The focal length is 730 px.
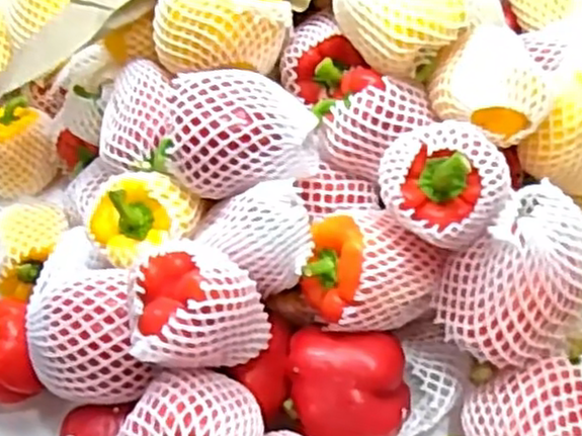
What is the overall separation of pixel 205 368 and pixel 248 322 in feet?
0.165

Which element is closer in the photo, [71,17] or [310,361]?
[310,361]

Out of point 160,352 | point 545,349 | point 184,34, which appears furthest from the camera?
point 184,34

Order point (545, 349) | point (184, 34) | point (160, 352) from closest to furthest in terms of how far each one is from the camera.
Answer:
point (160, 352)
point (545, 349)
point (184, 34)

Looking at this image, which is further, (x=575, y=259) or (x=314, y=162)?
(x=314, y=162)

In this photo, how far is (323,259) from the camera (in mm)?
563

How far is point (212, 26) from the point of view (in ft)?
1.968

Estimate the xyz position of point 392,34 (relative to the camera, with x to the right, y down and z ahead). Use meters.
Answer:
(0.079, -0.142, 0.565)

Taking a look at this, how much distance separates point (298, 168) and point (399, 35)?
0.423 ft

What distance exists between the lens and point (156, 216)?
0.577m

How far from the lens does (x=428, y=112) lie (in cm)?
59.9

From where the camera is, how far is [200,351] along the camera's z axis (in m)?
0.496

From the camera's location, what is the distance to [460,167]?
49.3 centimetres

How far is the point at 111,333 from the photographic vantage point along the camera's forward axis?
532mm

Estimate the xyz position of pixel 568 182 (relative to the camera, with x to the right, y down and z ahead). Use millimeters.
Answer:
(226, -29, 602)

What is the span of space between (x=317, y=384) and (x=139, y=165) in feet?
0.762

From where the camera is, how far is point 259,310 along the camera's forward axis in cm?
53.9

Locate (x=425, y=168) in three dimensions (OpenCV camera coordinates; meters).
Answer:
(0.097, -0.036, 0.528)

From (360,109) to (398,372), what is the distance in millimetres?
207

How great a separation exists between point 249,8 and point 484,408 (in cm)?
36.6

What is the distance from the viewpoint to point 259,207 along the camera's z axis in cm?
55.3

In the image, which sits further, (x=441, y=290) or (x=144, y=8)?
(x=144, y=8)

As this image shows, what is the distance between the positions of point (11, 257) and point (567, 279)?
1.556 ft
